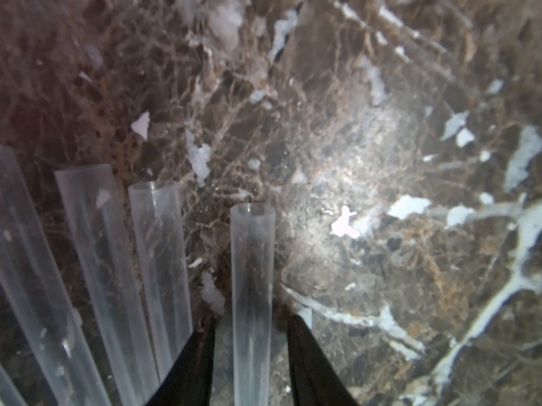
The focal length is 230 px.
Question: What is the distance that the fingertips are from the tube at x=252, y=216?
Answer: approximately 4.6 cm

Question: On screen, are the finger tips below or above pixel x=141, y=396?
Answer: above

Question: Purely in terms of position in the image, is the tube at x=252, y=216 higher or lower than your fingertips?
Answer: higher

